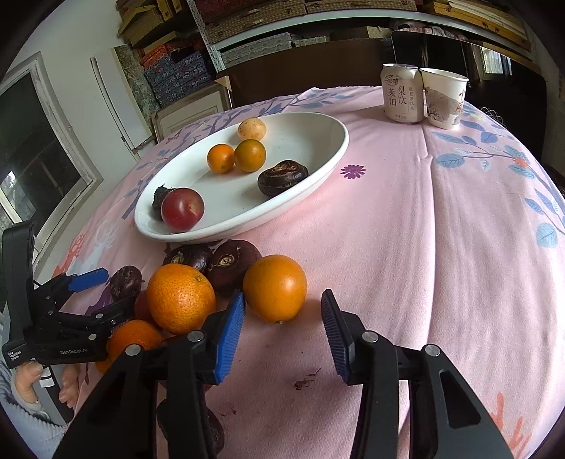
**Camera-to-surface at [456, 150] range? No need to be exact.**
0.18 m, roughly.

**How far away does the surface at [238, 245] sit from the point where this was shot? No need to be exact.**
Somewhere near 0.15 m.

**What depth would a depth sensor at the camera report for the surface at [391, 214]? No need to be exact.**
Roughly 0.15 m.

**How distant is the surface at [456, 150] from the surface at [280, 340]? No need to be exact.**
About 0.27 m.

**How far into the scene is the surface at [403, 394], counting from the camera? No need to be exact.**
About 0.08 m from the camera.

